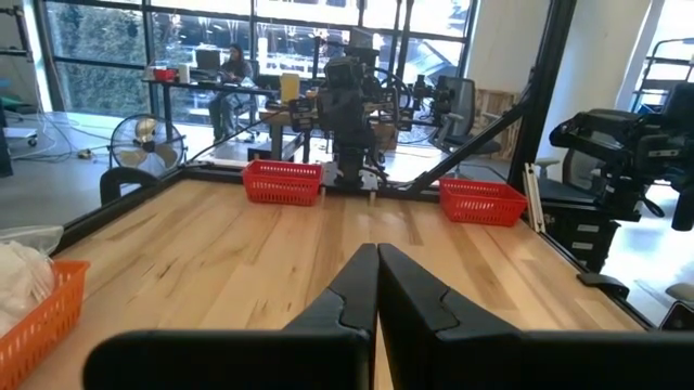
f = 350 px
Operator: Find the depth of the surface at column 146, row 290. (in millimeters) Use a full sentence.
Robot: The range from the camera to the surface at column 146, row 290 is 392 mm.
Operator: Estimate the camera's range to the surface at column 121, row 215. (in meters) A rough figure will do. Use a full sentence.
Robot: The depth of the surface at column 121, row 215 is 0.57 m.
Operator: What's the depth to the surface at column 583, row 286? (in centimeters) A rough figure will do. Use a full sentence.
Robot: The camera sees the surface at column 583, row 286 at a depth of 49 cm.
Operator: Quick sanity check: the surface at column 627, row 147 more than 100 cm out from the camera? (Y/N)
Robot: N
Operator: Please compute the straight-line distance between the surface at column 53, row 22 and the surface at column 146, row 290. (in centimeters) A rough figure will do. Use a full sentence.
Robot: The 3D distance between the surface at column 53, row 22 and the surface at column 146, row 290 comes to 500 cm.
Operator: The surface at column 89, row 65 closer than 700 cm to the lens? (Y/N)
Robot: Y
